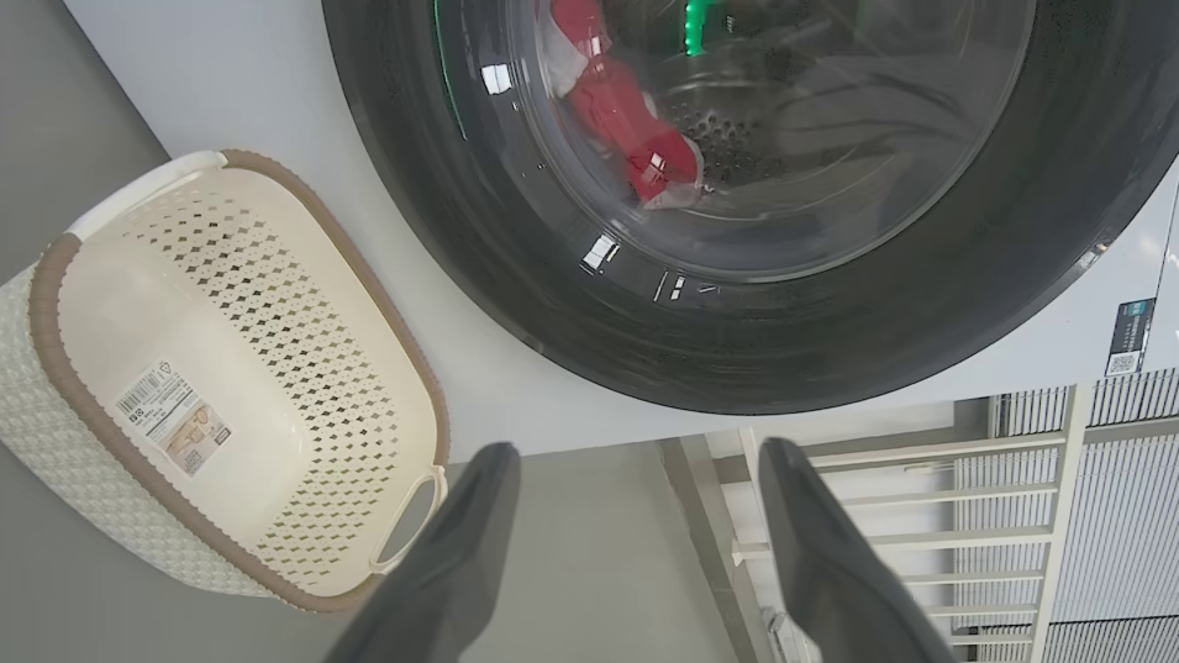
[request] Before I do anything, I need to know how wide the warning sticker @ (x=173, y=417) is. (Unit: centimetres)
[reply] A gripper closing on the warning sticker @ (x=173, y=417) needs an opening of about 4.7 centimetres.
[request] How far away does the warning sticker @ (x=173, y=417) sit from the point where this was shot, in centimetres?
[reply] Seen from the camera, the warning sticker @ (x=173, y=417) lies at a depth of 45.1 centimetres.
[request] What's your best estimate of how long the warning sticker @ (x=173, y=417) is, in centimetres?
[reply] The actual length of the warning sticker @ (x=173, y=417) is close to 7.6 centimetres.
